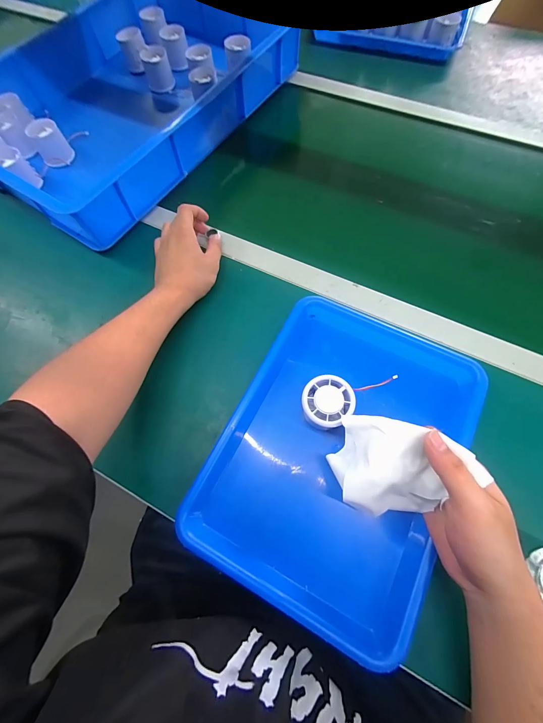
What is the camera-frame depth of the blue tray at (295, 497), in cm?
35.1
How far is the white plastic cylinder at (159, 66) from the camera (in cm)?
59.6
